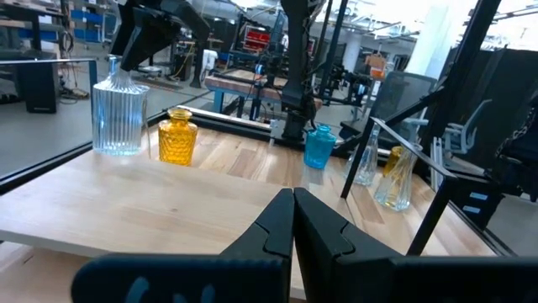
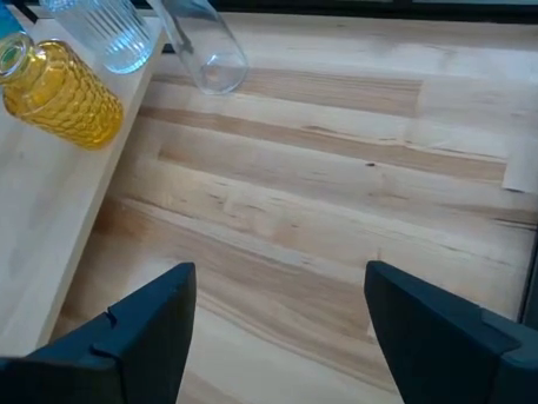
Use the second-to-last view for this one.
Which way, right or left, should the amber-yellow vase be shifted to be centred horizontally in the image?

right

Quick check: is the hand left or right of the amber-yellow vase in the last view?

right

